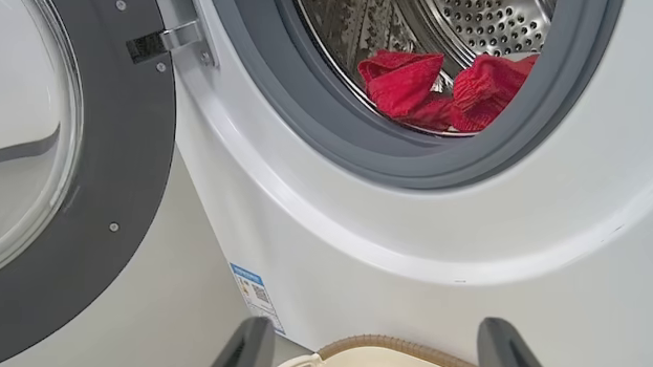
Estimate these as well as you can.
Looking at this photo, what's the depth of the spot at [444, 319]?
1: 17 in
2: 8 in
1: 17 in
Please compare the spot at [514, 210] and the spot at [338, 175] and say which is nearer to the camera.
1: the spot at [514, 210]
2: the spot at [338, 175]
1: the spot at [514, 210]
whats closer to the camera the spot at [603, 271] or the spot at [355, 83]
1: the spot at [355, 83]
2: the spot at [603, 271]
2: the spot at [603, 271]
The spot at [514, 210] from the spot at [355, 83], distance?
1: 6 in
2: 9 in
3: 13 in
2: 9 in
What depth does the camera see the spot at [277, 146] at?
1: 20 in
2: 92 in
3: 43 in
1: 20 in
